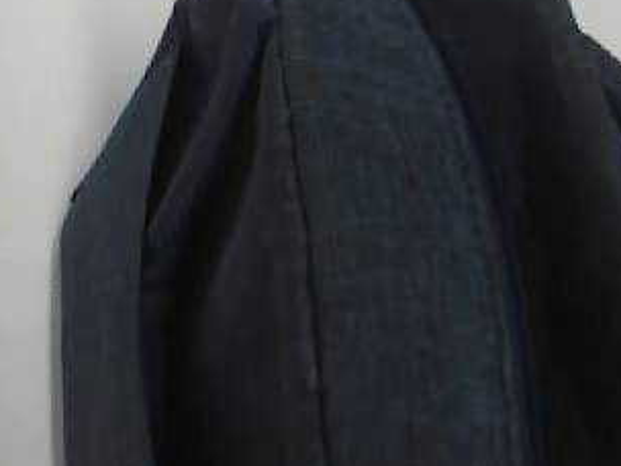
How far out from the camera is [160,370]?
0.29 metres

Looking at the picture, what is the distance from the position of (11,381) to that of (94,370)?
0.07 meters

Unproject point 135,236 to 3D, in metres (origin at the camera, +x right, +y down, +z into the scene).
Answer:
(-0.053, 0.001, 0.300)

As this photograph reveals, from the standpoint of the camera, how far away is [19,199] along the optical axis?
405mm

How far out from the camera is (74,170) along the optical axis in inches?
16.21

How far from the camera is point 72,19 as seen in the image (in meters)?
0.43

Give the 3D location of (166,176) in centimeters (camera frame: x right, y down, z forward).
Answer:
(-4.3, -1.7, 29.9)

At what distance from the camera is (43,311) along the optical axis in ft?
1.29

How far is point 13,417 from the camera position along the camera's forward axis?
37.8cm

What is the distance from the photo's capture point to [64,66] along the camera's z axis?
1.399 feet

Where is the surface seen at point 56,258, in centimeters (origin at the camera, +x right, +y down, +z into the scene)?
(-10.2, 1.0, 40.0)

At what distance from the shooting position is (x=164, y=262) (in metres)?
0.29

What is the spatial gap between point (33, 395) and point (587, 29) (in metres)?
0.31

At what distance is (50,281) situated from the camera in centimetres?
39.7
